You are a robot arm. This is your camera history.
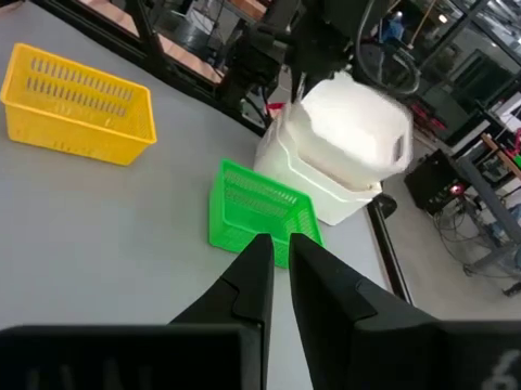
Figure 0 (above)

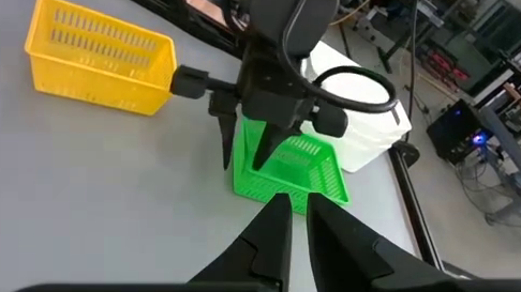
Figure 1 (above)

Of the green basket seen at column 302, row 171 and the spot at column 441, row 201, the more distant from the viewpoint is the spot at column 441, row 201.
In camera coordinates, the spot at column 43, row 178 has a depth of 12.1 inches.
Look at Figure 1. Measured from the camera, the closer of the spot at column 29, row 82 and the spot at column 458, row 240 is the spot at column 29, row 82.
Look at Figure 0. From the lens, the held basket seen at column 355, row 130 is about 24.0 inches away.
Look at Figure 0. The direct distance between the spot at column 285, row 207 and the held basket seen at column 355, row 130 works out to 8.1 inches.
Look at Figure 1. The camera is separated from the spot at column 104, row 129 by 15.0 inches.
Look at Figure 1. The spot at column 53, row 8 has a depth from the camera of 15.5 inches.
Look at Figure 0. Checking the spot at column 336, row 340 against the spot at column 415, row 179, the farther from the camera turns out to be the spot at column 415, row 179.
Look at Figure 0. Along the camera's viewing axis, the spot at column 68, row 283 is 11.5 inches out.
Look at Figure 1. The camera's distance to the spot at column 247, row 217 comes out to 15.8 inches.
